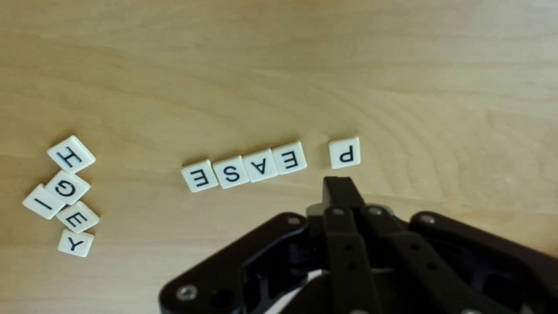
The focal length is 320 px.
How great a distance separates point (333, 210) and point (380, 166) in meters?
0.097

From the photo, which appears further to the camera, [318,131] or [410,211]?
[410,211]

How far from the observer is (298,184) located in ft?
0.705

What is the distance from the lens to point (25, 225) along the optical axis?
8.28 inches

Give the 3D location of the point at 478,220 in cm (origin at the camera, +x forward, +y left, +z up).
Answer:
(24.0, -14.9, -4.6)

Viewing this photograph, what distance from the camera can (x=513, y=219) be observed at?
241mm

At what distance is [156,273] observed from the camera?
241mm

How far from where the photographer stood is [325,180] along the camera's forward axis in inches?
6.50

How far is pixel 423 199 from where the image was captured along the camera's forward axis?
0.228 m

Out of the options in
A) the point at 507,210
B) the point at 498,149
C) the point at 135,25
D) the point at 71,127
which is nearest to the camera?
the point at 135,25

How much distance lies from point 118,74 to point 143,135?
3.6 cm

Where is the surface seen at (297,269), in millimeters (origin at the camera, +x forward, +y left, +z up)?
(124, -7, -43)

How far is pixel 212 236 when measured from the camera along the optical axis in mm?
229

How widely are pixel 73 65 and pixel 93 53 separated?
0.043ft

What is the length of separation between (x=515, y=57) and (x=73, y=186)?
270 mm

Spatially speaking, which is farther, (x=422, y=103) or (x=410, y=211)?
(x=410, y=211)

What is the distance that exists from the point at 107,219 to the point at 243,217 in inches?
3.55

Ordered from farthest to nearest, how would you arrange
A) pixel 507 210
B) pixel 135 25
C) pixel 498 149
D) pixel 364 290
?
pixel 507 210
pixel 498 149
pixel 135 25
pixel 364 290

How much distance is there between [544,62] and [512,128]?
0.042 meters

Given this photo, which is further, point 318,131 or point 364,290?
point 318,131

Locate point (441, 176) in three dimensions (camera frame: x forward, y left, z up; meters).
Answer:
(0.219, -0.110, -0.012)

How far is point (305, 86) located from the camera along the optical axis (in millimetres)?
183

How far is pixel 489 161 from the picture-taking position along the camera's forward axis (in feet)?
0.706
